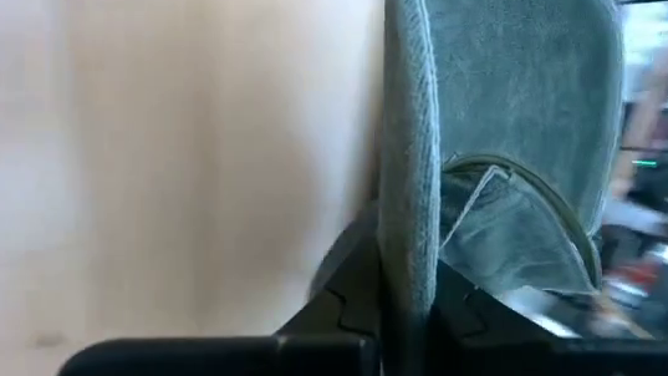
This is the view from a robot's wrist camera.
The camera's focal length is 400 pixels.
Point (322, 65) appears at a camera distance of 17.6 cm.
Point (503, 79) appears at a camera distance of 15.6 cm.
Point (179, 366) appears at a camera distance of 3.6 cm.
